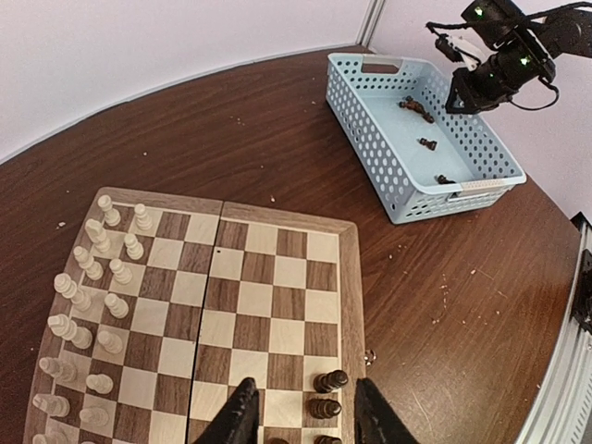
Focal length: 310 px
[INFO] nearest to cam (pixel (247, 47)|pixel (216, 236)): Pixel (216, 236)
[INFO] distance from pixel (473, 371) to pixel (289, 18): 68 cm
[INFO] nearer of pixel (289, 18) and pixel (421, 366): Pixel (421, 366)
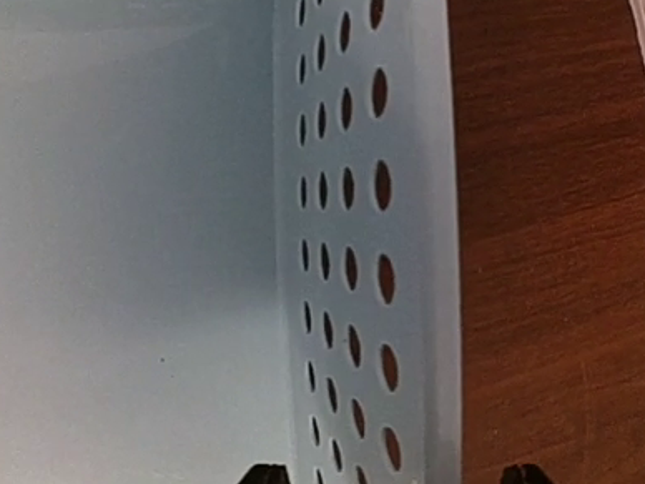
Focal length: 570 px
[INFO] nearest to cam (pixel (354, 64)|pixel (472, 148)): Pixel (354, 64)
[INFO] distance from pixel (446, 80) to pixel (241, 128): 8 cm
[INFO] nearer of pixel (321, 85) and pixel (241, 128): Pixel (321, 85)
